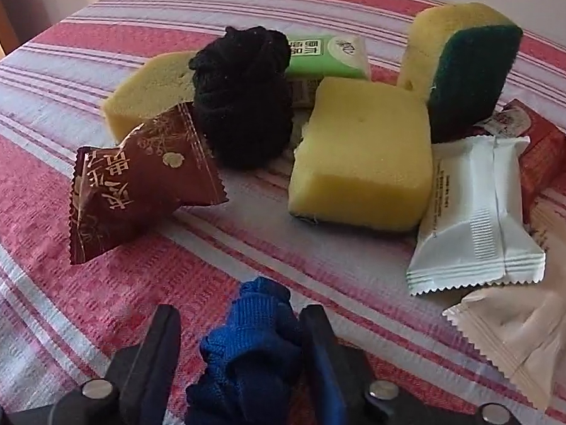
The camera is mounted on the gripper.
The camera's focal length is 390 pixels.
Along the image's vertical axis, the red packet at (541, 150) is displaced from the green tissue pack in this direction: down.
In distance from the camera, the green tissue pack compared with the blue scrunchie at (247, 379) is farther.
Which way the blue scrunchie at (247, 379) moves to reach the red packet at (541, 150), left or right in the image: right.
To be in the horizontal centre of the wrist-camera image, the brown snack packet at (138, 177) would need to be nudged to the right.
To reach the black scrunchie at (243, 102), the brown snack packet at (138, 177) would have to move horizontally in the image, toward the right.
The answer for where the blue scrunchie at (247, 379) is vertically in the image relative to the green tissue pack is down.
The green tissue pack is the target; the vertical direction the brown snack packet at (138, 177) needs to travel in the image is up.
